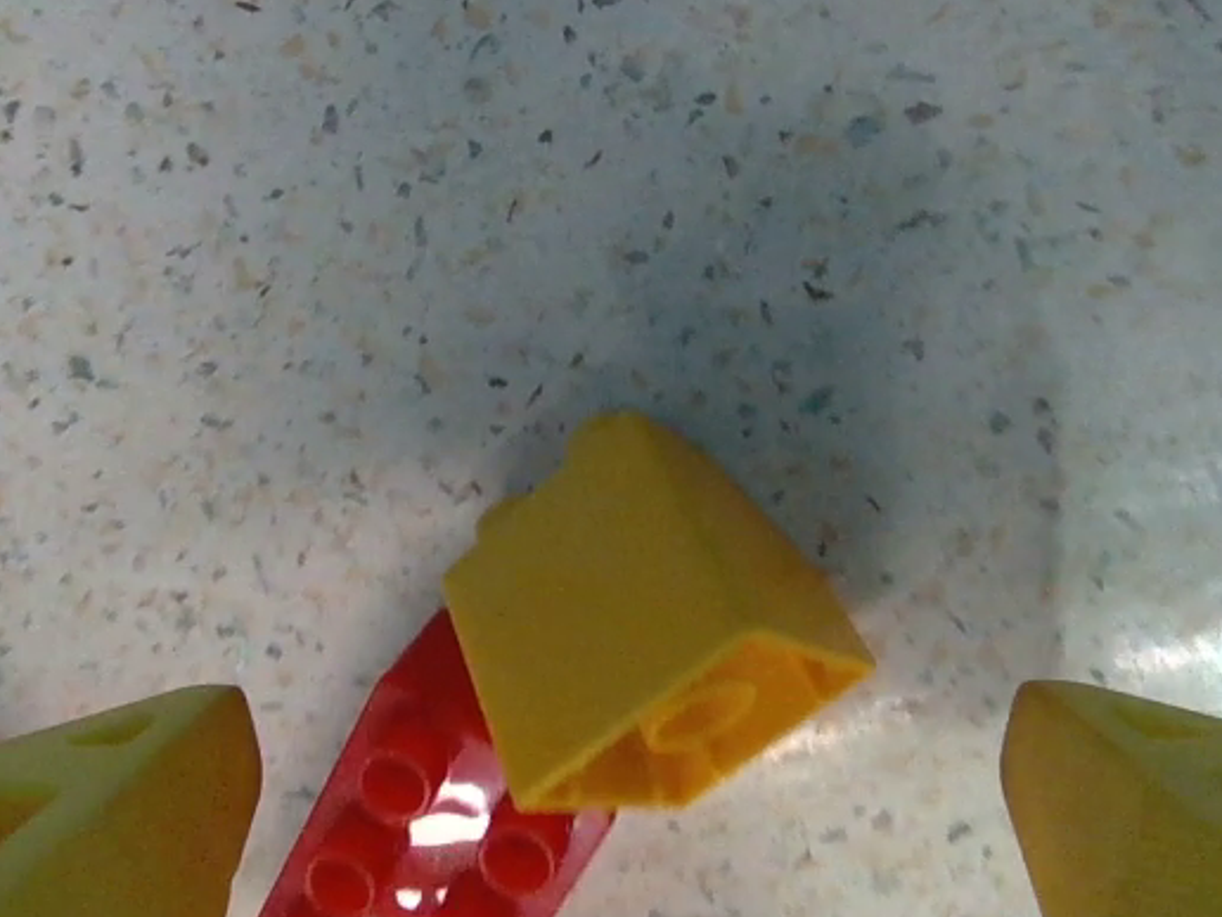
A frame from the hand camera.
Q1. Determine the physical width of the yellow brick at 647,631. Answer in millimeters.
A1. Best guess: 39 mm.

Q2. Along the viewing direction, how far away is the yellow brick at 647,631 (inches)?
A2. Looks like 3.5 in.

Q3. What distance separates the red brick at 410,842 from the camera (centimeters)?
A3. The depth is 10.9 cm.

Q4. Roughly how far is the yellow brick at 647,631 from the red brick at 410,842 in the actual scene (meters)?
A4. ~0.045 m

